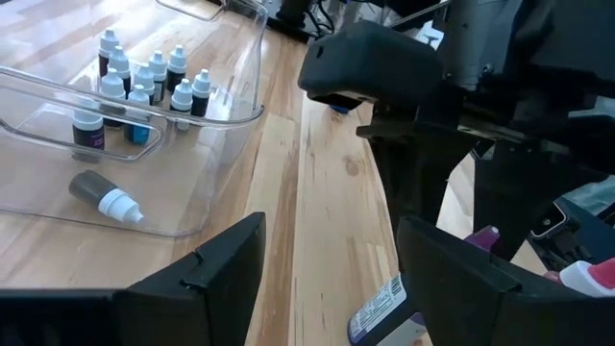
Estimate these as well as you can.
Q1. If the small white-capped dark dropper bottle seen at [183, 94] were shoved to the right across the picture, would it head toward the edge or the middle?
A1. the middle

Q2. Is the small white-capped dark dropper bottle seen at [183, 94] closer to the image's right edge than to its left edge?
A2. no

